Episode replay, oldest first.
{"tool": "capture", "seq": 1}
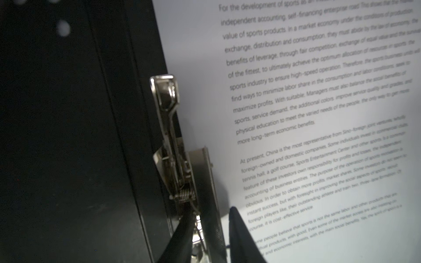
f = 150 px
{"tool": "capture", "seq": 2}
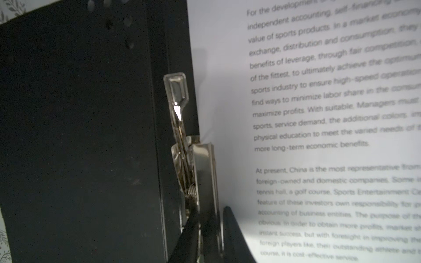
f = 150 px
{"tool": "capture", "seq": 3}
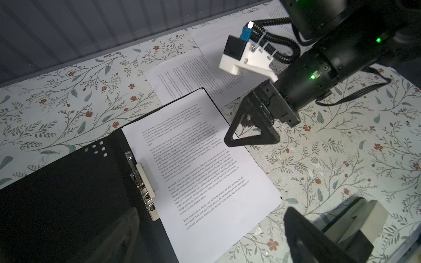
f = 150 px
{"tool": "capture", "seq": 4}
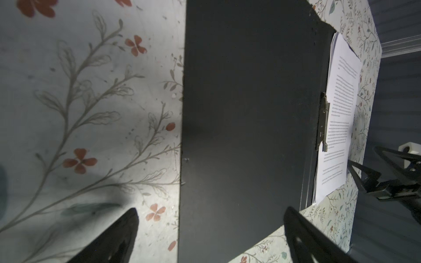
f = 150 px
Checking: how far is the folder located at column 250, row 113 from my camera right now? about 16.3 cm
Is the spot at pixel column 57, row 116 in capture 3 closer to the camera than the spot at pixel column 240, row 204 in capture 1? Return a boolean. false
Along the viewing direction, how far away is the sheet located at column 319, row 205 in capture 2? about 9.1 cm
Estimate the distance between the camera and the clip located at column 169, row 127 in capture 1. about 8.4 cm
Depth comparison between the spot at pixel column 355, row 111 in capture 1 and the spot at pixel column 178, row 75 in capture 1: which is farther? the spot at pixel column 355, row 111 in capture 1
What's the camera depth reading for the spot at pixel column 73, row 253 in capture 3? about 24.9 cm
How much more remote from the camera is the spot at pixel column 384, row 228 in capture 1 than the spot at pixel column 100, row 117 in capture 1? about 4.9 cm
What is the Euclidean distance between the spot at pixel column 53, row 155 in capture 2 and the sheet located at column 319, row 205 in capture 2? about 20.5 cm
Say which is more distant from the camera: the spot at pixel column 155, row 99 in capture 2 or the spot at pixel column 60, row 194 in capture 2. the spot at pixel column 60, row 194 in capture 2
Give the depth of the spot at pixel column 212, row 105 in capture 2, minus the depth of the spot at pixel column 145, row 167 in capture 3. -20.5 cm
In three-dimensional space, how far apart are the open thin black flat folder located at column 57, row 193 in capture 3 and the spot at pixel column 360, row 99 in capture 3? about 73.3 cm
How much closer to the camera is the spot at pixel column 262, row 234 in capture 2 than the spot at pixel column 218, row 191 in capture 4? 4.6 cm
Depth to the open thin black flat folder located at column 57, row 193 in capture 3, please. about 28.4 cm
